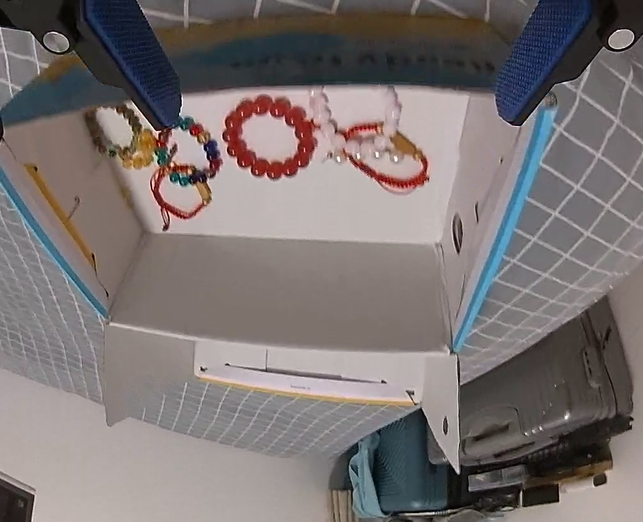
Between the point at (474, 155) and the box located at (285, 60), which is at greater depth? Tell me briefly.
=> The point at (474, 155).
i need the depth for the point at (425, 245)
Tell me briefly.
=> It's 37.7 centimetres away.
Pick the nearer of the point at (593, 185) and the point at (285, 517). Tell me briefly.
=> It's the point at (593, 185).
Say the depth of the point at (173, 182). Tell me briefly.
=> Roughly 33.2 centimetres.
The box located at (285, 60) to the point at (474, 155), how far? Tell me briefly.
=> Around 15.2 centimetres, point to point.
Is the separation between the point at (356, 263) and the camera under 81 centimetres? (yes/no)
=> yes
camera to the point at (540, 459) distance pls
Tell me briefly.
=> It's 67.4 centimetres away.
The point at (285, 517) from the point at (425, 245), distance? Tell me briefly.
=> They're about 115.4 centimetres apart.
